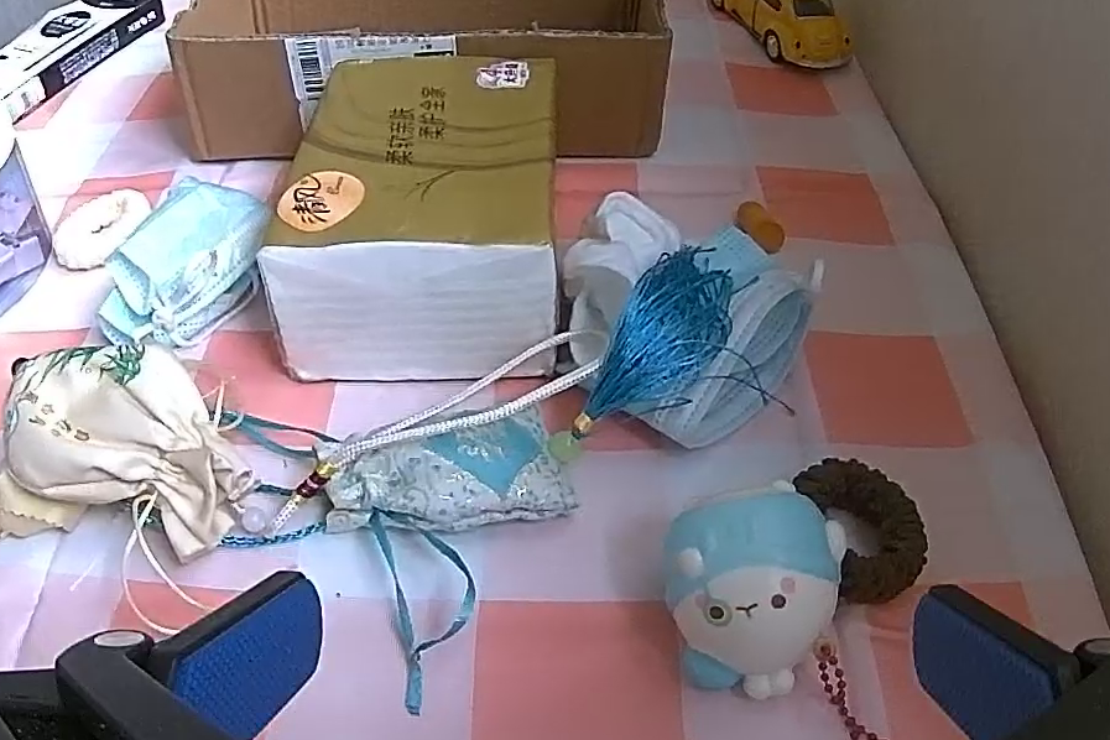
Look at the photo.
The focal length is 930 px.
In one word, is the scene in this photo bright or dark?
Bright

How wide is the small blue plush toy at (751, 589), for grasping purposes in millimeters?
Around 45 millimetres

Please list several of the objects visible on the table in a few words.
Cardboard box, tissue pack, drawstring pouches, face masks, tassel, plush toy, scrunchie, toy car

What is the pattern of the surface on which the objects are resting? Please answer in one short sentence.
The surface has a pink and white checked pattern.

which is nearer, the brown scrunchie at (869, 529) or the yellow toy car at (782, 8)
The brown scrunchie

